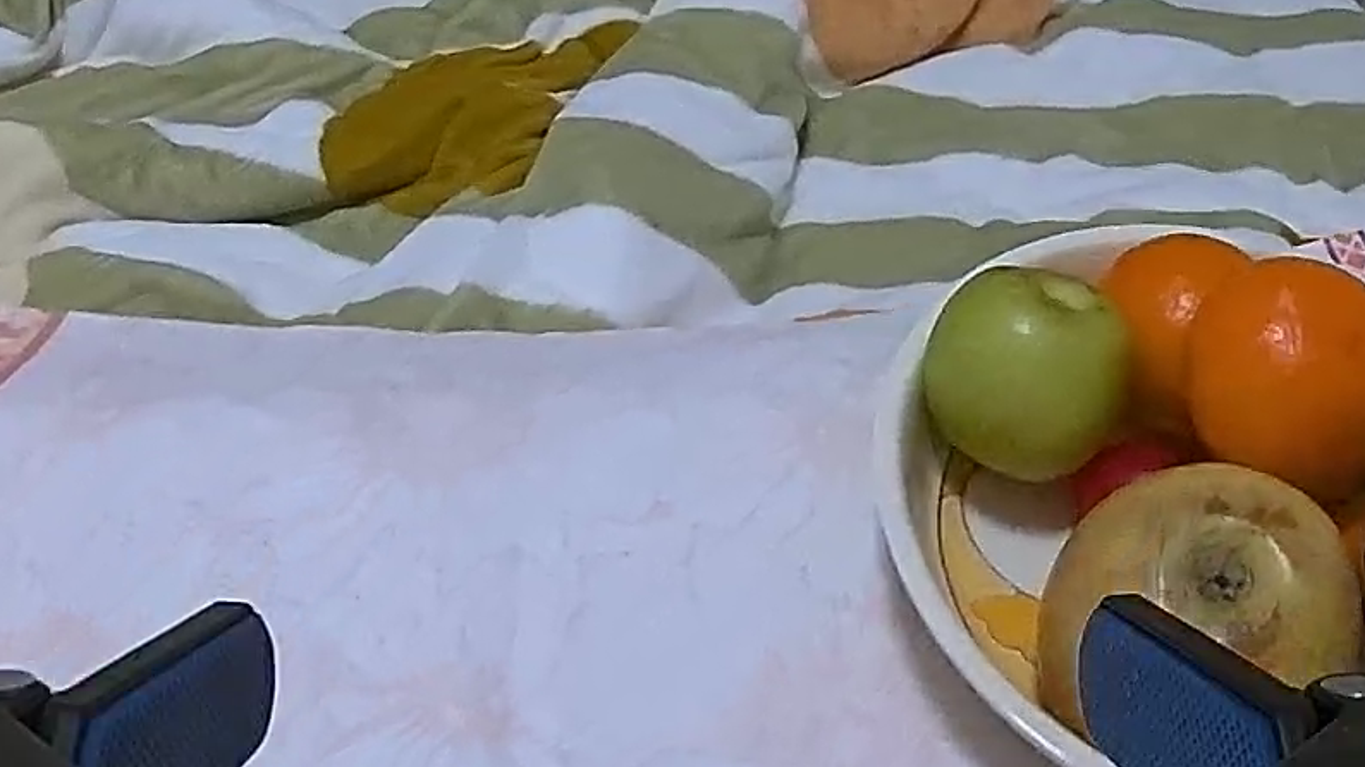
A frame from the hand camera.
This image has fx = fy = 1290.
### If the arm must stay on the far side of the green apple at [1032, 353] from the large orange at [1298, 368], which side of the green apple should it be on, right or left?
left

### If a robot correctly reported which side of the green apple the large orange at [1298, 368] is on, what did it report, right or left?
right

